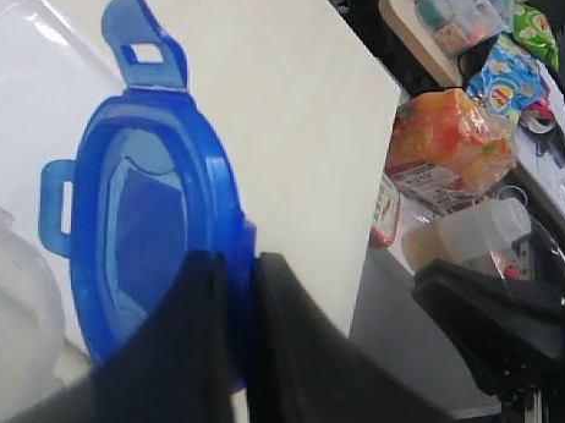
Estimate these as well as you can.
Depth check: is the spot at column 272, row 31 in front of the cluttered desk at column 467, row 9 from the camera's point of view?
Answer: yes
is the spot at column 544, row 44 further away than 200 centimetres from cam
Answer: no
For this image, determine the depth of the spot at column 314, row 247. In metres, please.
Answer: 0.568 metres
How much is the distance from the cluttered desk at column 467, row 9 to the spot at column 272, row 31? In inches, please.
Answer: 20.7 inches
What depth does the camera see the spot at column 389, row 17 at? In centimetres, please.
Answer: 100.8 centimetres
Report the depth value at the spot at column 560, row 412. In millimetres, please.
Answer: 324 millimetres
